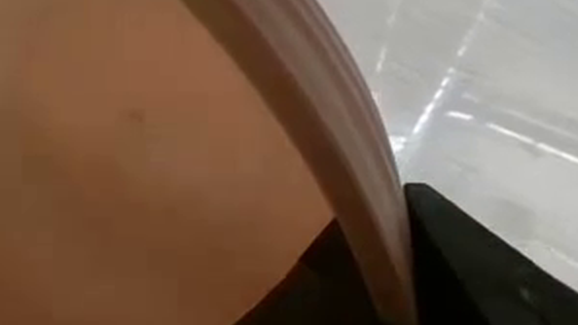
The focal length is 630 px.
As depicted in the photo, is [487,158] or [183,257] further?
[487,158]

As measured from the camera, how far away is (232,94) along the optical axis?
13.0 centimetres

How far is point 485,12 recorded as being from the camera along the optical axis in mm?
229

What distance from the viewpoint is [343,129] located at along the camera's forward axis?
76 mm

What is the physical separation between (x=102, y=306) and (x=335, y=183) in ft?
0.315

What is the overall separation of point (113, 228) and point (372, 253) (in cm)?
8.9

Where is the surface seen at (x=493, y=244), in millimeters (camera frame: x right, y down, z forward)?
(26, 10, 80)

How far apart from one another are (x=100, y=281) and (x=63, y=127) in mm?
36

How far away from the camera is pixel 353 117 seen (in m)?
0.084

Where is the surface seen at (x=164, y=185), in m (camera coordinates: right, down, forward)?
(-0.028, 0.005, 0.145)

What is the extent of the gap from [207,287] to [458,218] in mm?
70

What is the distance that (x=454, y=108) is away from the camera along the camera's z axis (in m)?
0.255

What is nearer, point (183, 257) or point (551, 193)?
point (183, 257)

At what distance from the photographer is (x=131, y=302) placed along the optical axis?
149 millimetres

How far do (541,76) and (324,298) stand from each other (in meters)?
0.201

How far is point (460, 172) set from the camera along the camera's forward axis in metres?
0.268

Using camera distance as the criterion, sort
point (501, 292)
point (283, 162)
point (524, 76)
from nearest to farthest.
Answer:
point (501, 292), point (283, 162), point (524, 76)

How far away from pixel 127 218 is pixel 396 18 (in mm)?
153

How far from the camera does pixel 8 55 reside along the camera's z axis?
5.44 inches

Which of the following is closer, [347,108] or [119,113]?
[347,108]

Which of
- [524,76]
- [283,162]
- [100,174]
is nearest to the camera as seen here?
[283,162]

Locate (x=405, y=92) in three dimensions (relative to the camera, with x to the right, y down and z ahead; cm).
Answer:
(5.3, -3.2, 28.3)

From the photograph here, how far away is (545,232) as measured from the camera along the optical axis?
0.868 ft
